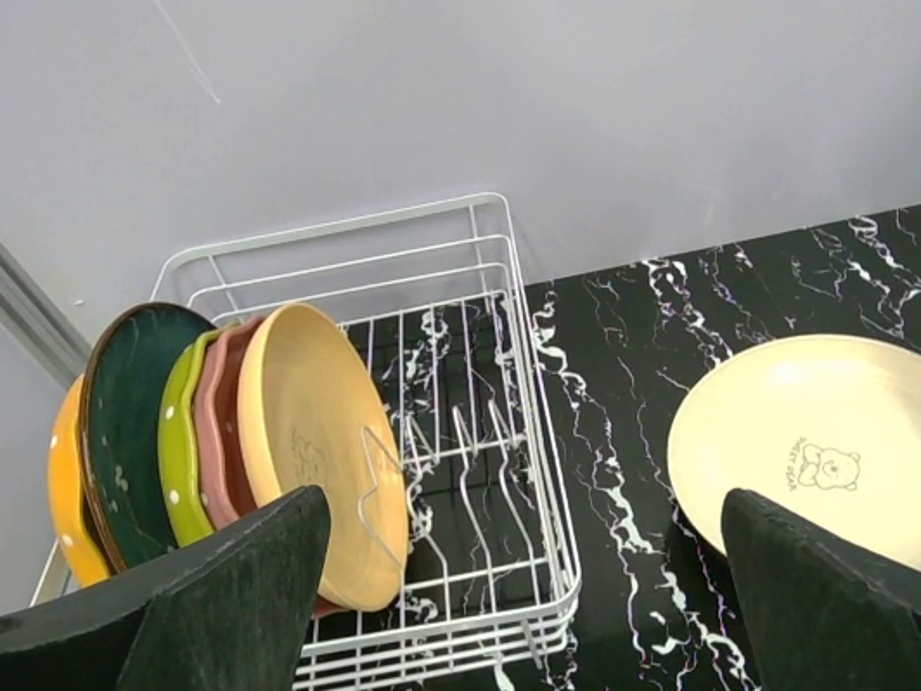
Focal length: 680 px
how much further forward from fingertips to the dark green plate at (134, 355)
(Unit: cm) Answer in a sentence. Projected onto the approach axis, the distance from the fingertips to the dark green plate at (134, 355) comes to 19.0cm.
How far are the fingers' ends from the yellow plate at (83, 555), in cm? Answer in a sentence. Distance from the claw tips to the yellow plate at (83, 555) is estimated at 30.1cm.
Left or right: where is the dark green plate at (134, 355) relative to the jaws? Answer in a sentence. Aligning the TCP with the dark green plate at (134, 355) requires a shift to the left.
